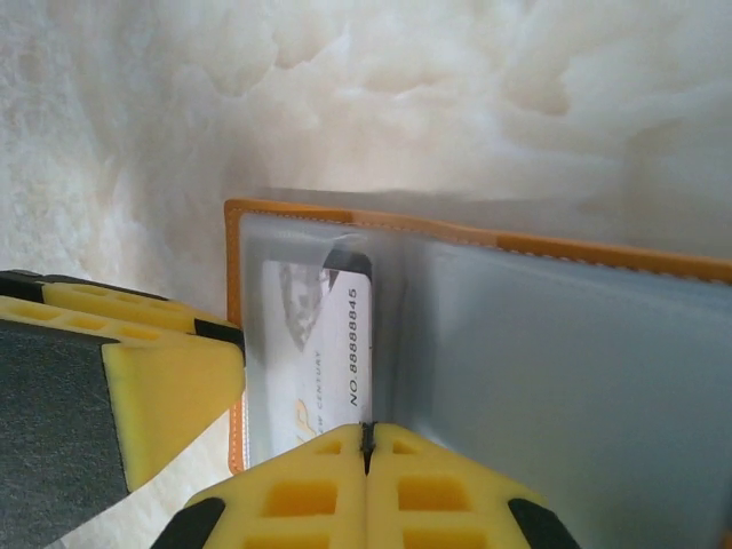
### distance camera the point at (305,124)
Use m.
0.128 meters.

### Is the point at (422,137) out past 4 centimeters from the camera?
Yep.

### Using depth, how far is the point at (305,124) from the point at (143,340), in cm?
7.2 centimeters.

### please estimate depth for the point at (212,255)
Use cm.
17.2 centimeters.

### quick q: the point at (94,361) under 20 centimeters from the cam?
Yep.

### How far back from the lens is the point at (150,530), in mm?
268 millimeters.

